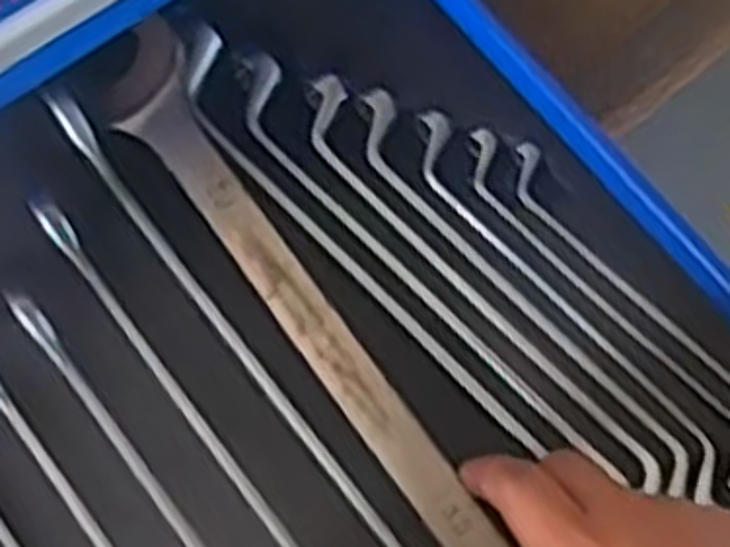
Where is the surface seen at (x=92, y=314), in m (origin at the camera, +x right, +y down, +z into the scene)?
(-0.114, 0.017, 0.546)

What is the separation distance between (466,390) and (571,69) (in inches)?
43.24

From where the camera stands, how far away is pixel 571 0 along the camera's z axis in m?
1.576

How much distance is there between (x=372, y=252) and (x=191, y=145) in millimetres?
92

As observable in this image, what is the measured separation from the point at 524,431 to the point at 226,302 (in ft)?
0.441

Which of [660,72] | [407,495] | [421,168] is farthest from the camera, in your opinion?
[660,72]

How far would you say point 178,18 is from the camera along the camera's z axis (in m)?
0.591

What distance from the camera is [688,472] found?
0.528m

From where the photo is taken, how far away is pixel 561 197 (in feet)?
1.913

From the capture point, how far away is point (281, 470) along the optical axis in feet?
1.735

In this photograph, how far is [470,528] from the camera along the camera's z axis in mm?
514

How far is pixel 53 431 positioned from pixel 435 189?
19.3 centimetres

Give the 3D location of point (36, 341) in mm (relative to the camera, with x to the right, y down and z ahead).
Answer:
(-136, 28, 537)

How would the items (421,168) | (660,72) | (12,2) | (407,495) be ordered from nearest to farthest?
(12,2)
(407,495)
(421,168)
(660,72)

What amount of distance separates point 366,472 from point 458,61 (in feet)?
0.665

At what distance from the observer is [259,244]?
54.8 cm

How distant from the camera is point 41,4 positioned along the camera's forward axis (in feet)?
1.528

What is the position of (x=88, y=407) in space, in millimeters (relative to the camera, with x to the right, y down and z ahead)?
(-114, 55, 537)

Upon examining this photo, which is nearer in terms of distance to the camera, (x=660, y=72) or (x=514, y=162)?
(x=514, y=162)

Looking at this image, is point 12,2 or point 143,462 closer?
point 12,2

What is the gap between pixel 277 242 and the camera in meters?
0.547

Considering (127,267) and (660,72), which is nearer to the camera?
(127,267)

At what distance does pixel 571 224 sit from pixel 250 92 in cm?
15.5
